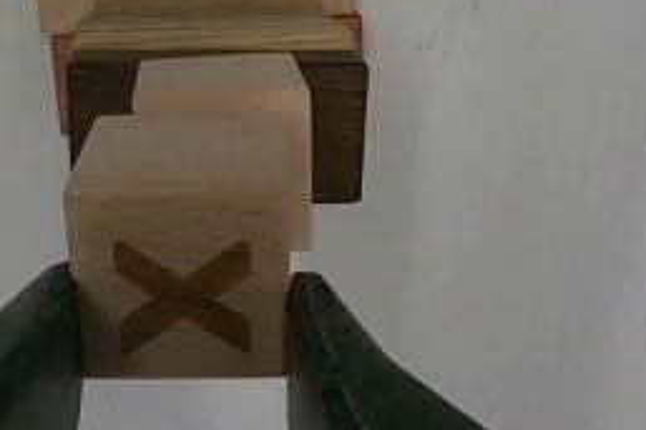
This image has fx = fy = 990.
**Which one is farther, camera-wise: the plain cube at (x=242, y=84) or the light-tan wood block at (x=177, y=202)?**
plain cube

